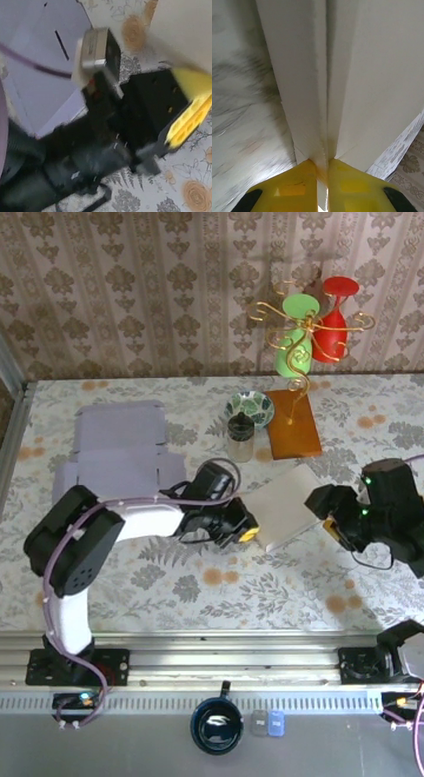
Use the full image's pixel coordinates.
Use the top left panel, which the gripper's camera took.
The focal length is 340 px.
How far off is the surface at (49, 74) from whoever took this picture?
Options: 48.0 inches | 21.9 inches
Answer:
21.9 inches
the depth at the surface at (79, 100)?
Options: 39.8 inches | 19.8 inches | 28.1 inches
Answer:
19.8 inches
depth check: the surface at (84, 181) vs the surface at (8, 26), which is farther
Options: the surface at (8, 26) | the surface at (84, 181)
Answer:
the surface at (8, 26)
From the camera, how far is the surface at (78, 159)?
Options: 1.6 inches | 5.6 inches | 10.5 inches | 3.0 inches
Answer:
10.5 inches
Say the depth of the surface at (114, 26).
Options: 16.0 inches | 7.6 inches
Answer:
16.0 inches
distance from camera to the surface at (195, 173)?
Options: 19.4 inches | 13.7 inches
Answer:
13.7 inches
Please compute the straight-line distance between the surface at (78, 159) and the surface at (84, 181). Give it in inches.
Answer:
0.8 inches
